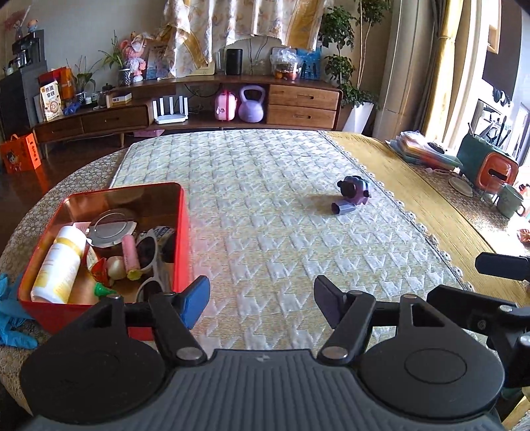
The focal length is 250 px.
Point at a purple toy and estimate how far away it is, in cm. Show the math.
Location: (354, 187)
Endpoints: (350, 175), (350, 211)
Size in the image = 211 - 175 = 36 px
True size ≈ 5.8 cm
Distance = focal length · true size / size in the image = 250 · 5.8 / 36 = 40.3 cm
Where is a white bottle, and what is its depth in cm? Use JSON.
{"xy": [56, 277], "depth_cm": 18.7}
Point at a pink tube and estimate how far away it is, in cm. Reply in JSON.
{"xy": [131, 261], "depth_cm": 22.9}
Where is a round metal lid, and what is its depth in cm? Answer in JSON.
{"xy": [107, 229], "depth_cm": 26.9}
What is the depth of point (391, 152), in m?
0.62
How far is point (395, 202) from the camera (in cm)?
41.6
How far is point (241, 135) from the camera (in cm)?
59.7
